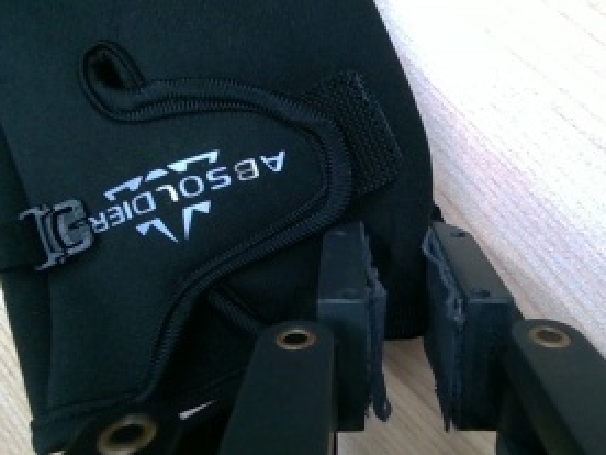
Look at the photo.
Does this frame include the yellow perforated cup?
No.
Estimate the distance that separates the surface at [297, 174] and the surface at [411, 247]. Report lengths in meters.
Approx. 0.026 metres.
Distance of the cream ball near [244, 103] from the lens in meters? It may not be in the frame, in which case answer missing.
missing
The surface at [552, 31] is how far from the camera in meters?
Approx. 0.115 metres.
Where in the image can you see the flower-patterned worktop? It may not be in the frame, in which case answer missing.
missing
Is there a small plastic clip in this image?
Yes.
